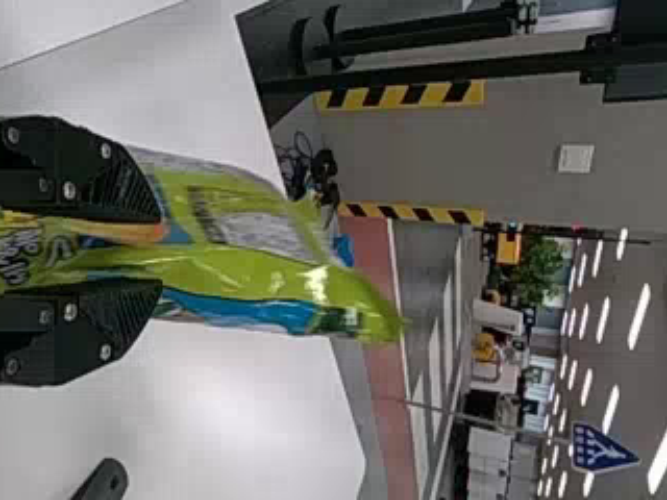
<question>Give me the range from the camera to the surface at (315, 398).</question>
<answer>0.813 m</answer>
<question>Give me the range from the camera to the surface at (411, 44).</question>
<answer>1.946 m</answer>
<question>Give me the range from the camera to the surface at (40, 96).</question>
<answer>0.290 m</answer>
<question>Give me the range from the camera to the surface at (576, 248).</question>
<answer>9.810 m</answer>
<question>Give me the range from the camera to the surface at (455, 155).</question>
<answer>2.186 m</answer>
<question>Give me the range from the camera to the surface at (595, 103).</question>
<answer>1.882 m</answer>
